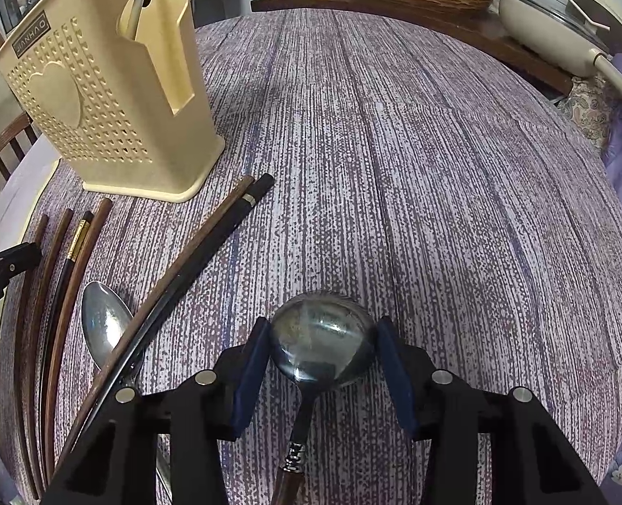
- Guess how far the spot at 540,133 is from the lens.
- 19.6 cm
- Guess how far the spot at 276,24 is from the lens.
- 33.4 cm
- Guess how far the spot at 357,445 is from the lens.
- 10.0 cm
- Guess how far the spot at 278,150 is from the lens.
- 18.3 cm
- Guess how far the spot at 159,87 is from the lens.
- 10.6 cm
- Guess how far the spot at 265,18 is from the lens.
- 36.0 cm
